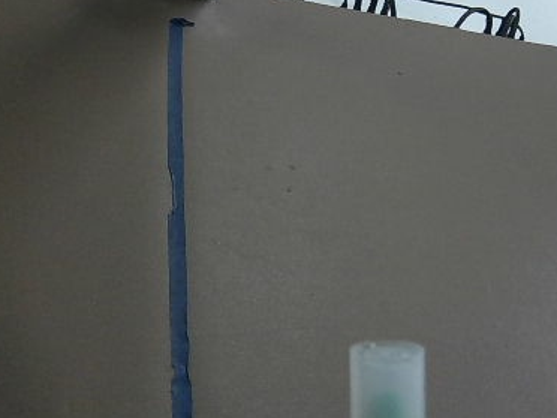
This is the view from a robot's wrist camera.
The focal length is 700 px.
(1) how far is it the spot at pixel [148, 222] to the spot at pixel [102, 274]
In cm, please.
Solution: about 4.4 cm
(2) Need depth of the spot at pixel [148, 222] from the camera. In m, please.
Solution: about 0.421 m
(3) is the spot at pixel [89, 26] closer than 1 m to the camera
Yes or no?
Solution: yes
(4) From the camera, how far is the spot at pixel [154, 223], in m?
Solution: about 0.421 m
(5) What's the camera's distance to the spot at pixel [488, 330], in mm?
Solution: about 438 mm
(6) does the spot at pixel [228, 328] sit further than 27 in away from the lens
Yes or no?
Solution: no
